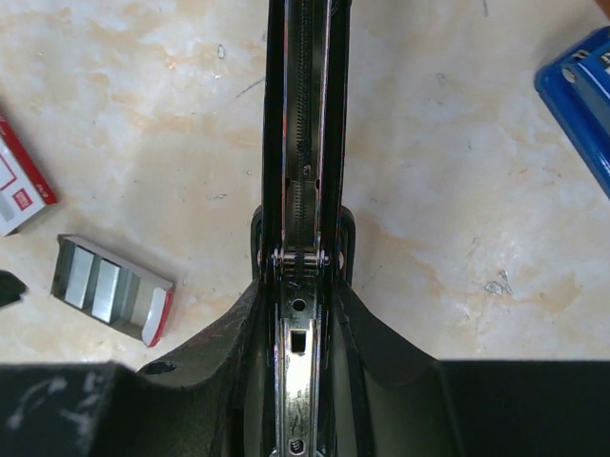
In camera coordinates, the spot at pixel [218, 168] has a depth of 21 cm.
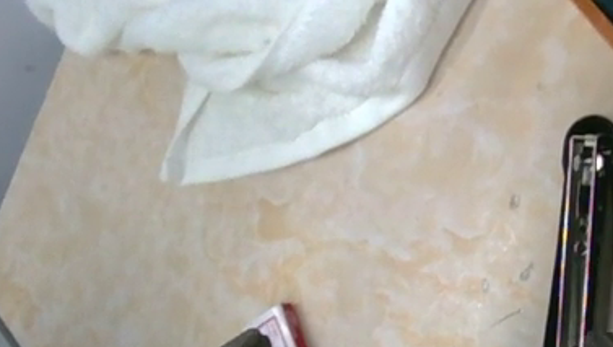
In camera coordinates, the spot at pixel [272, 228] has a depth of 48 cm.
